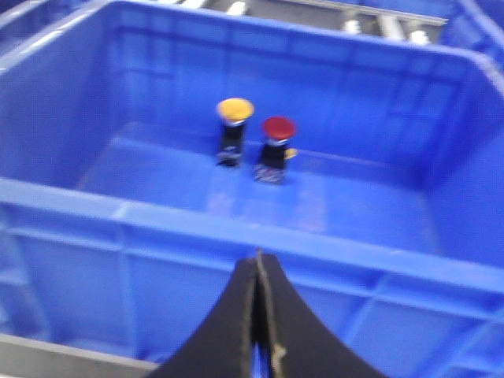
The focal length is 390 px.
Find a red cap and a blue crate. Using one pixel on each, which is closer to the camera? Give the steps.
Red cap: pixel (279, 127), depth ≈ 43.0 cm
Blue crate: pixel (127, 230), depth ≈ 20.1 cm
Comparison: 20.1 < 43.0
Closer: blue crate
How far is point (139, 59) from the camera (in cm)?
47.0
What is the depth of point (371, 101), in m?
0.464
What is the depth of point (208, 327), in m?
0.078
